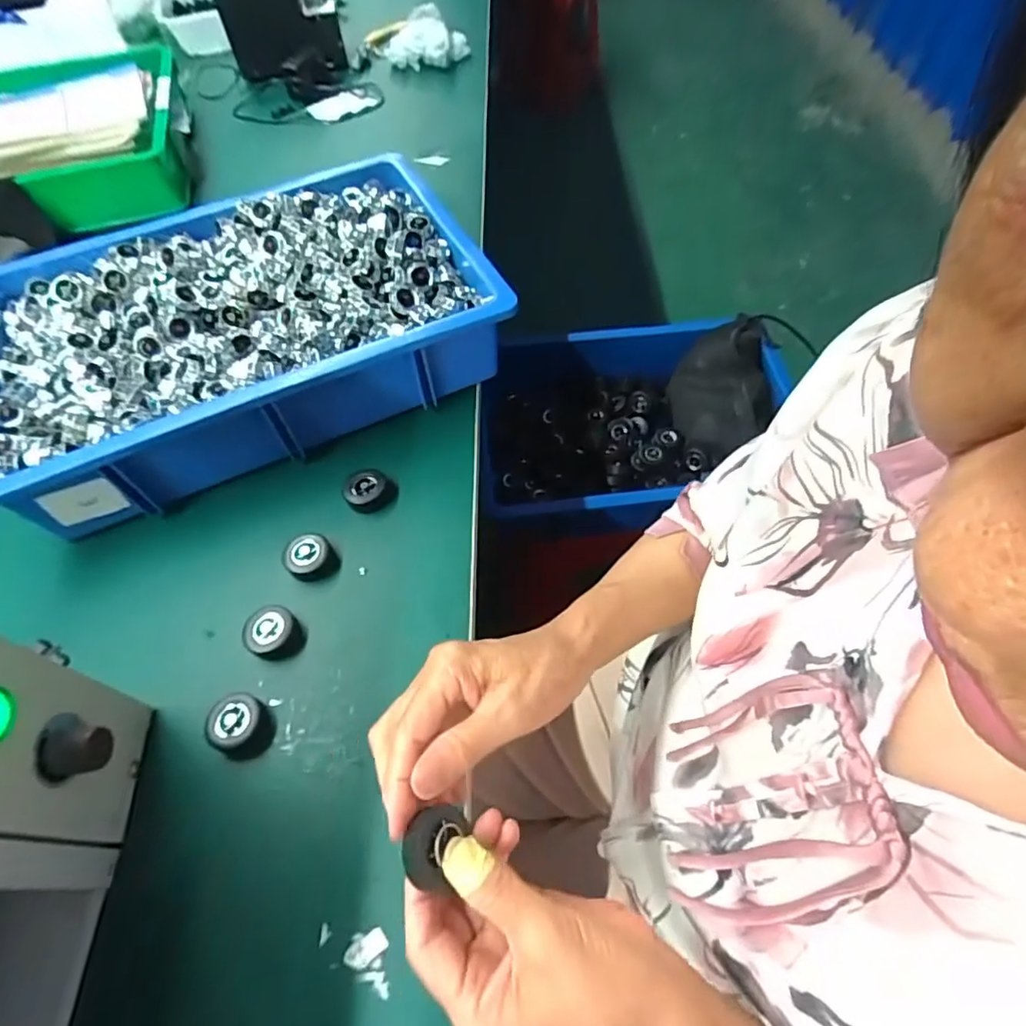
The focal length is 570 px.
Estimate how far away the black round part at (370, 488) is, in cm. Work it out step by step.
Endpoints: (342, 491), (398, 491)
True size ≈ 4.9 cm
Size in the image = 398 - 342 = 56 px
Distance from the camera = focal length · true size / size in the image = 570 · 4.9 / 56 = 49.9 cm
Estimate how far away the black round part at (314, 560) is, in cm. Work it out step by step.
Endpoints: (282, 558), (339, 558)
True size ≈ 4.6 cm
Size in the image = 339 - 282 = 57 px
Distance from the camera = focal length · true size / size in the image = 570 · 4.6 / 57 = 46.0 cm
